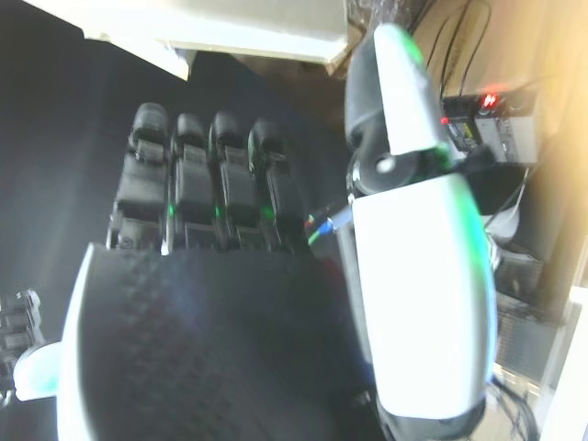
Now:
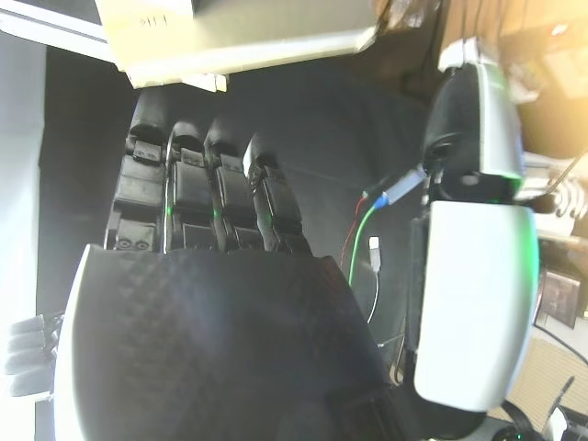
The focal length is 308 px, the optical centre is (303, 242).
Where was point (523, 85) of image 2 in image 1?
[457, 146]
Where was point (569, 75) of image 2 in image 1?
[494, 144]
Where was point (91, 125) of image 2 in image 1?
[28, 98]
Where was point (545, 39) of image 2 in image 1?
[478, 105]
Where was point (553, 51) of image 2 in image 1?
[483, 117]
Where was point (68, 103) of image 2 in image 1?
[5, 69]
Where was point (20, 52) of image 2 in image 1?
out of view
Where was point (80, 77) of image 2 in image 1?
[26, 46]
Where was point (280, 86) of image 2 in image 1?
[243, 106]
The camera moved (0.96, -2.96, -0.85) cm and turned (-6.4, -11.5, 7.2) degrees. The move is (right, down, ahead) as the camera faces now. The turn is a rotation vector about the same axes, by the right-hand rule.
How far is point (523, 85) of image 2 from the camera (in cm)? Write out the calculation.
Match in image 1: (457, 146)
Lens distortion: too large to triangulate
Depth ≈ 59.1 cm
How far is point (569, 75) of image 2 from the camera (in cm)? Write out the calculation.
Match in image 1: (494, 144)
Lens distortion: too large to triangulate
Depth ≈ 52.4 cm
